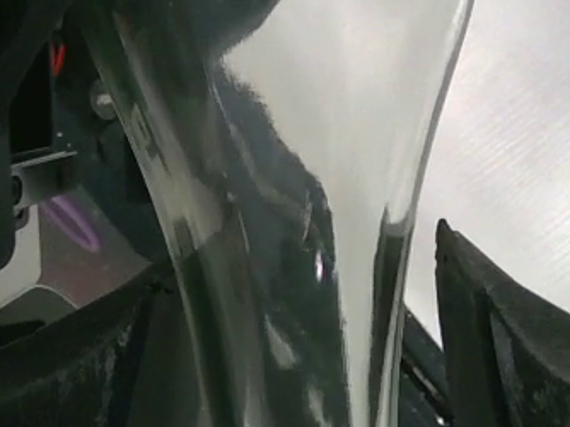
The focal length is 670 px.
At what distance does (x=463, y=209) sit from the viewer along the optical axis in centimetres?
39.5

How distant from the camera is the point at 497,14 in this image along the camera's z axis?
1.146ft

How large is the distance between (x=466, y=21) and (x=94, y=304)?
312 millimetres

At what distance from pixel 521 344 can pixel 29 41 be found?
6.7 centimetres

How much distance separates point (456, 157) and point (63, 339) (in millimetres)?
325

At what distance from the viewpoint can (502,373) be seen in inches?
3.11

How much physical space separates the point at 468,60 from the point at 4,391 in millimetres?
339

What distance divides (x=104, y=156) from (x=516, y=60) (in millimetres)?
317

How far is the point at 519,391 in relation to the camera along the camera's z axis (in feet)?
0.232

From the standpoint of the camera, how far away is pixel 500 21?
13.76 inches

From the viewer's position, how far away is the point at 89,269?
57.3 centimetres

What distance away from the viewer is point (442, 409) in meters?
0.449

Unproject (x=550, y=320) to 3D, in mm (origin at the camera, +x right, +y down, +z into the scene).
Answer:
(37, 15, 90)

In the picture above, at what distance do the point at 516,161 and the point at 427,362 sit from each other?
15.2cm

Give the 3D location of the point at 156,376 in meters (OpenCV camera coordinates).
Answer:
(-0.018, 0.023, 0.102)

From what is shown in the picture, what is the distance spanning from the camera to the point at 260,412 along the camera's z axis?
0.122 metres

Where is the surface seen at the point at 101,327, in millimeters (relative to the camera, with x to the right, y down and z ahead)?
(-25, 15, 95)

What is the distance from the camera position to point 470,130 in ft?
1.237

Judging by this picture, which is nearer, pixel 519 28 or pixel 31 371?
pixel 31 371
